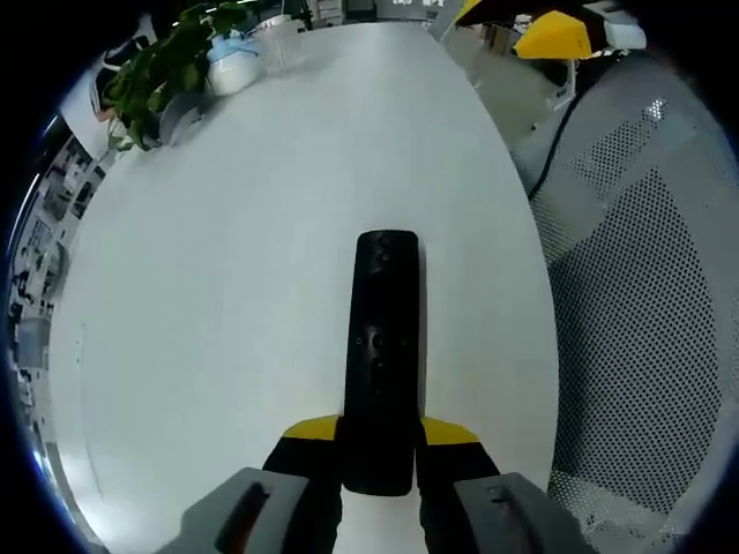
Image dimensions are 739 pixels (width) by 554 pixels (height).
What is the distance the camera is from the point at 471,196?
0.567 ft

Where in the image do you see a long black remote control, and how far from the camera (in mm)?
[383,346], 127 mm

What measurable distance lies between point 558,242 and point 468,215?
0.081 meters

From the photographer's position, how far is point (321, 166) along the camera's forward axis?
190 millimetres

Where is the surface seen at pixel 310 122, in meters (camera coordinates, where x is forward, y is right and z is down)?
(0.217, -0.081, -0.195)

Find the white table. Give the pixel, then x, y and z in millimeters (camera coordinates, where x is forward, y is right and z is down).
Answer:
(231, 290), at (157, -111, -3)

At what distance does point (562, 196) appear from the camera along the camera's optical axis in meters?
0.150

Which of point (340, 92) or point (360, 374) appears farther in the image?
point (340, 92)

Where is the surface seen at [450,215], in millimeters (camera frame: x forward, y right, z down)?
(168, 51, -59)

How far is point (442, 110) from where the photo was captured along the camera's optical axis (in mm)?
218

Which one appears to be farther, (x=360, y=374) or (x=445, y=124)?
(x=445, y=124)

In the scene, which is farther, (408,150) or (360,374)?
(408,150)

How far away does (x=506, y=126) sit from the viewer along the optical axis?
3.831ft

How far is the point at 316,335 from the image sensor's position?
14.5 cm

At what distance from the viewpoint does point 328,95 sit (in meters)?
0.241

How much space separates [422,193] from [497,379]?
143mm

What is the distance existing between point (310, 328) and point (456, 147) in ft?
0.669

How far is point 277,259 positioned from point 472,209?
0.150 metres

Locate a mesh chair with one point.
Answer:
(647, 323)

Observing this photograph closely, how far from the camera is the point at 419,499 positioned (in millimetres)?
109
